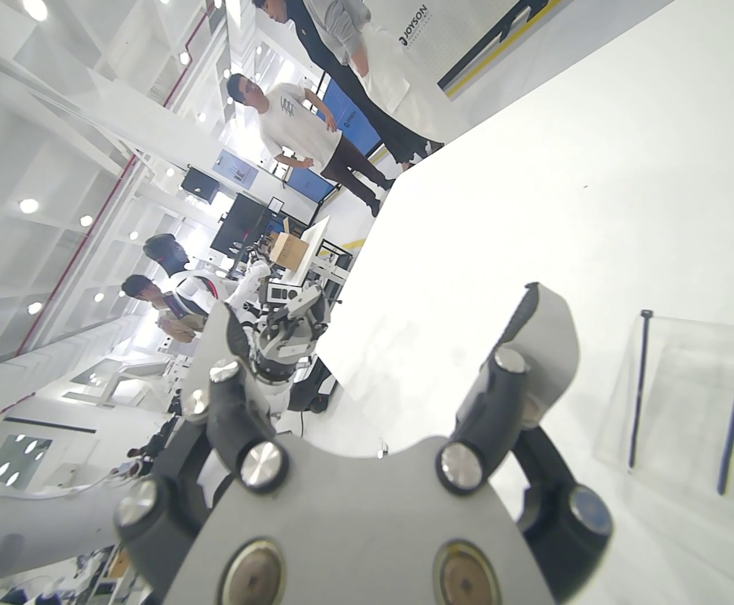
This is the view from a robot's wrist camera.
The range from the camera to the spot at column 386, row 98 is 1.42 metres.
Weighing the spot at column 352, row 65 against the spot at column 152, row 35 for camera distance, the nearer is the spot at column 352, row 65.
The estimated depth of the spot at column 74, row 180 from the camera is 3.61 metres.
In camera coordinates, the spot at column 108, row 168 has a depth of 3.96 metres.
